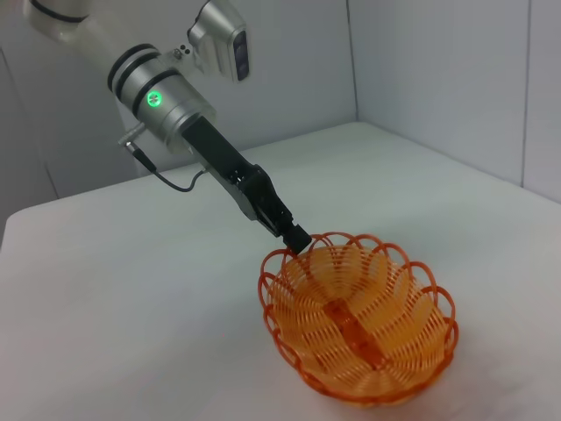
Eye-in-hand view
| camera-to-surface at (157, 356) distance | 43.7 cm |
| the basket at (359, 325) camera distance | 40.0 cm |
| the surface at (323, 201) depth value | 65.7 cm |
